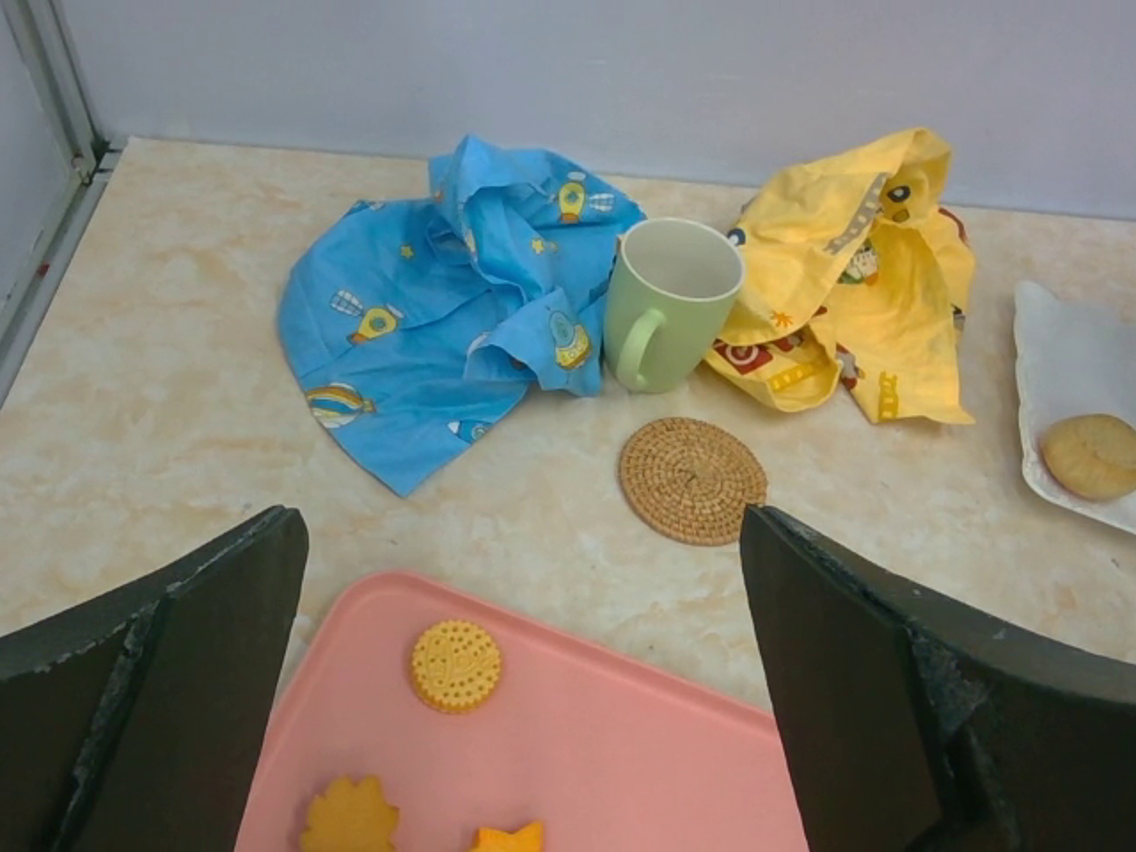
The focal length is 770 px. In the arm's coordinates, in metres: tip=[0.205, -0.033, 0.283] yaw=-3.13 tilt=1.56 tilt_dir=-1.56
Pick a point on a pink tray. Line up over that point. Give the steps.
Pink tray: at (604, 749)
Spot straight below the gripper: (450, 837)
Error right in the image ≈ 0.075 m
Error up in the image ≈ 0.042 m
Image right, in the arm's axes = (cos(yaw), sin(yaw)) = (cos(-3.13), sin(-3.13)) = (-1.000, -0.012)
Image up, in the arm's axes = (-sin(yaw), cos(yaw)) = (0.012, -1.000)
Move = error right × image right + error up × image up = 0.075 × (-1.000, -0.012) + 0.042 × (0.012, -1.000) = (-0.074, -0.043) m
Goal = tip + move = (0.205, -0.033) + (-0.074, -0.043) = (0.131, -0.076) m
Distance to move = √((-0.074)² + (-0.043)²) = 0.086 m
Lined up already (within 0.02 m)? 0.086 ≥ 0.02, so no
